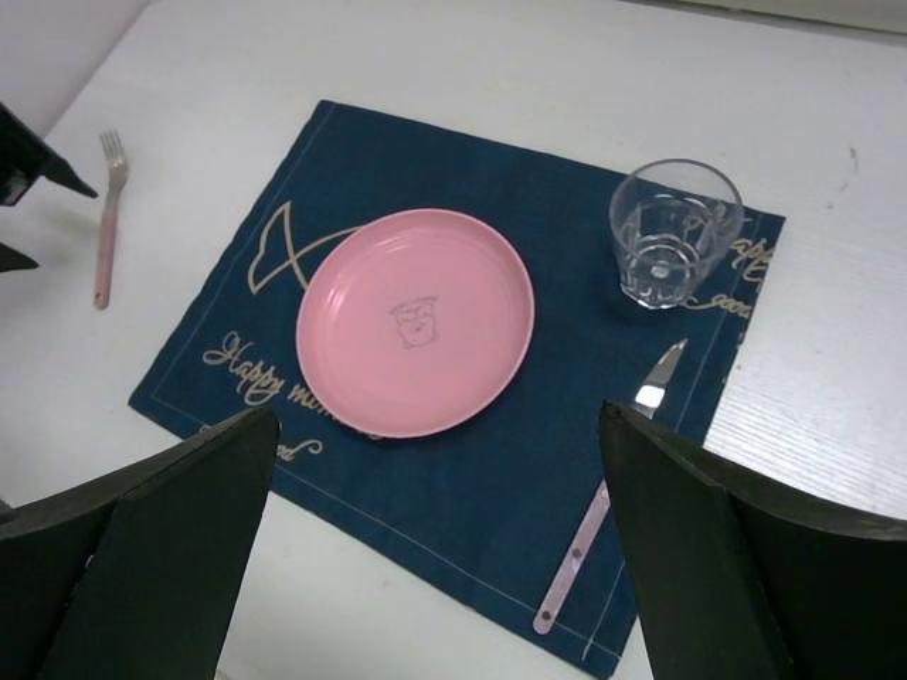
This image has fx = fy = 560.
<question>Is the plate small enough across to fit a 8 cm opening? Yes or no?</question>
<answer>No</answer>
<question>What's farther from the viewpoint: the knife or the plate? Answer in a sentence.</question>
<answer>Seen from the camera, of the knife and the plate the further one is the plate.</answer>
